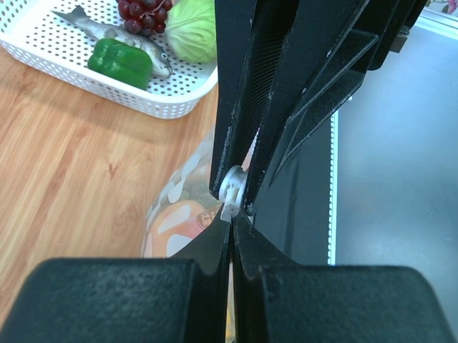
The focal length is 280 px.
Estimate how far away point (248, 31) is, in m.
0.078
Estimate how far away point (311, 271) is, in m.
0.033
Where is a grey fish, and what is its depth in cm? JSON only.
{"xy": [97, 30], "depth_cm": 43.5}
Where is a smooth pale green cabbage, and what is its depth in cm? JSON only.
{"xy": [189, 30], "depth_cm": 40.6}
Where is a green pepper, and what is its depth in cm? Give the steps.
Pixel: (123, 62)
Opposite edges: (94, 51), (151, 73)
Apparent span = sqrt((151 - 94)**2 + (73 - 51)**2) = 61 px
True span ~ 7.9 cm
Depth = focal length * true span / apparent span = 280 * 7.9 / 61 = 36.3 cm
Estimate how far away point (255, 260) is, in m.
0.078
